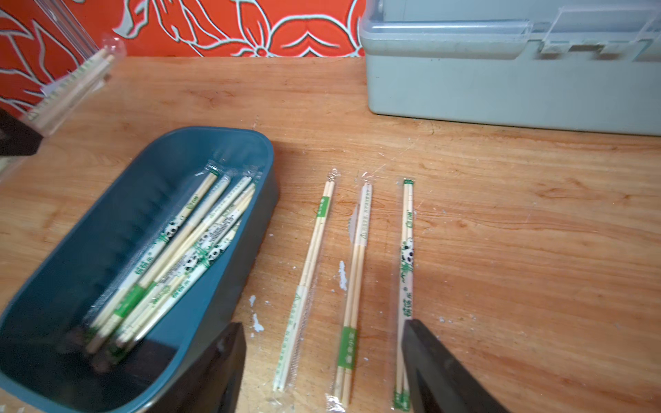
Where do I need to move, side to side and up and down, to be pointing at the storage box at <538, 63>? [metres] Format: JSON Positive means right and down. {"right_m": 0.216, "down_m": -0.100}
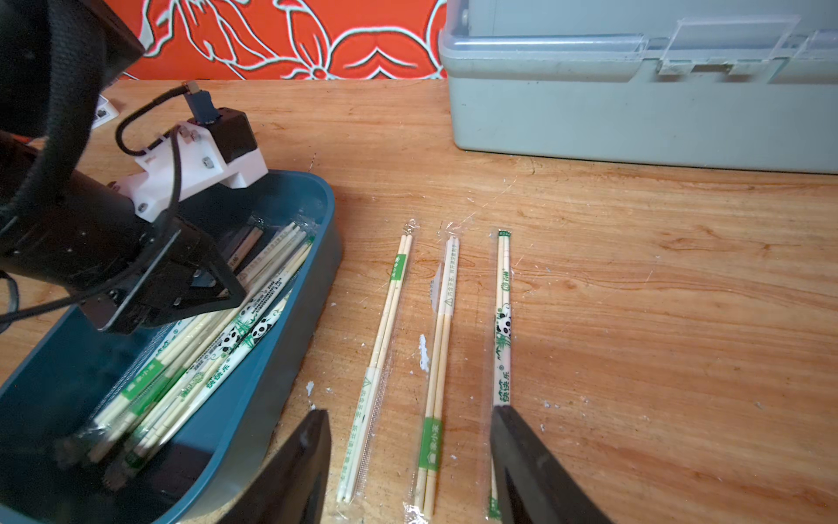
Where do I need to move, side to side and up and down, to be pointing at the storage box at <679, 82>? [metres] Format: JSON Use signs: + is right and down. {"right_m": 0.215, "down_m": -0.099}
